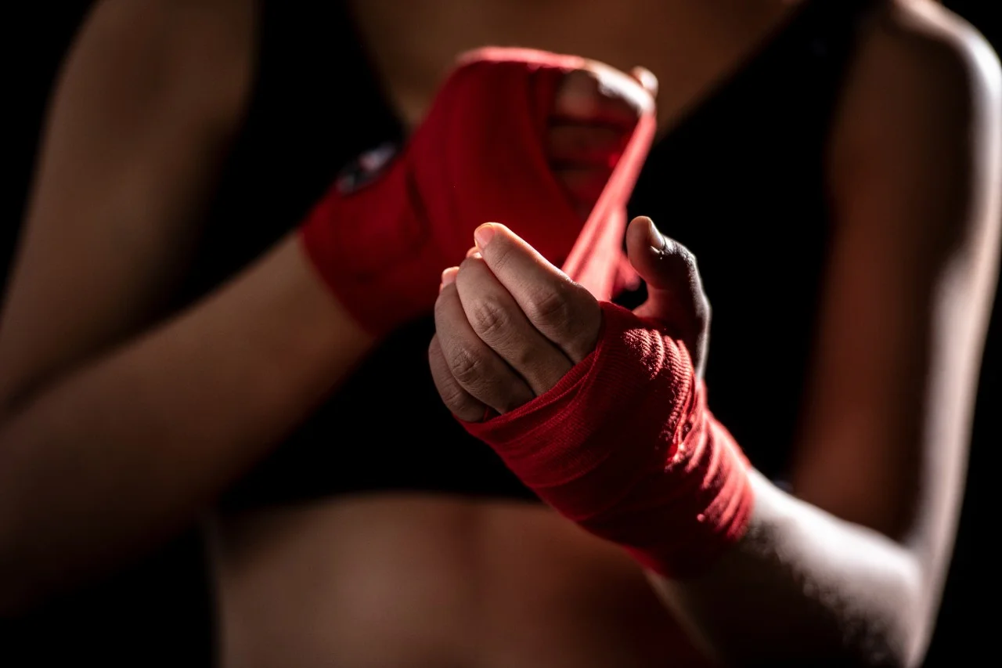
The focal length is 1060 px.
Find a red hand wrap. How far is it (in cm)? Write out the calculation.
Position in the image: (469, 193)
Endpoints: (318, 271), (652, 114)
Size in the image = sqrt((652 - 318)^2 + (271 - 114)^2) = 369 px
Actual size: about 15.5 cm
Distance from the camera = focal length * actual size / size in the image = 1060 * 15.5 / 369 = 44.5 cm
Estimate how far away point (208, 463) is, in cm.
52.4
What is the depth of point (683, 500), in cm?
36.4
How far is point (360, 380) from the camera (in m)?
0.596
